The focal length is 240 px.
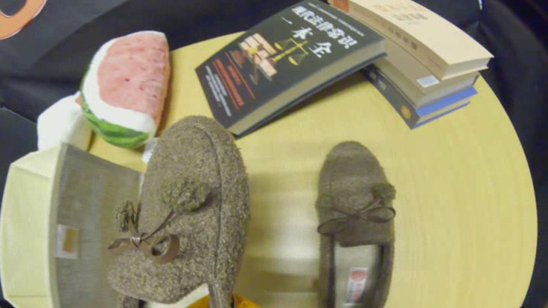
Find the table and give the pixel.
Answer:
(448,217)

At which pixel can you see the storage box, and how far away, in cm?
[47,239], 14.4 cm

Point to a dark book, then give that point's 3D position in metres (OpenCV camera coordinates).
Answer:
(284,61), at (0.020, -0.148, 0.309)

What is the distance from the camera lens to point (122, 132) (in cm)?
30.3

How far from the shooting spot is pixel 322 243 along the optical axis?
0.827 feet

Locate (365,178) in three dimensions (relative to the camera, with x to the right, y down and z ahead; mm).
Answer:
(93, 25, 231)

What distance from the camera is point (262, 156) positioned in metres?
0.339

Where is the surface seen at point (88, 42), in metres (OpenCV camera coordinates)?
(-0.489, -0.405, 0.453)

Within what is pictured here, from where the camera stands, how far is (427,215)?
26.3 cm

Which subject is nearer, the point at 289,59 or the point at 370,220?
the point at 370,220

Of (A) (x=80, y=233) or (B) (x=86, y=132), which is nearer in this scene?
(A) (x=80, y=233)

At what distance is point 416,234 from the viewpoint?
0.837 feet

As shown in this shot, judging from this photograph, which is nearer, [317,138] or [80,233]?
[80,233]

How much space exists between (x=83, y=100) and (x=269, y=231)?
38.0 cm

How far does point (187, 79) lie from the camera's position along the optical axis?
44.1cm

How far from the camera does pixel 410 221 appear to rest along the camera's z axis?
0.868 feet

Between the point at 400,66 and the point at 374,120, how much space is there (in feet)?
0.351

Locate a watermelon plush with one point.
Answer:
(126,87)

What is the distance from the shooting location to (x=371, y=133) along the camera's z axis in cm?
32.7

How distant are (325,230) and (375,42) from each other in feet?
0.884

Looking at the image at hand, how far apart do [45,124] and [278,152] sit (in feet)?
1.581
